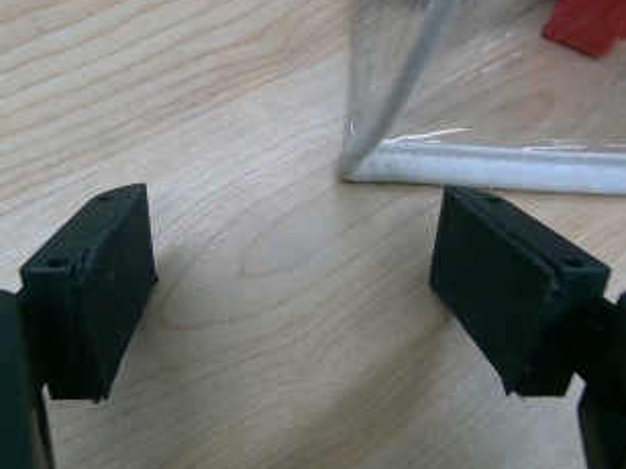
the point at x=518, y=300 / the point at x=304, y=121 distance (centimetres): 8
depth reading for the point at x=319, y=445 (centimetres): 9
the point at x=304, y=121 depth (from camera) (centimetres): 12
the point at x=402, y=58 z distance from camera (centimetres): 14
the point at x=78, y=186 → the point at x=555, y=288 length (centimetres): 11
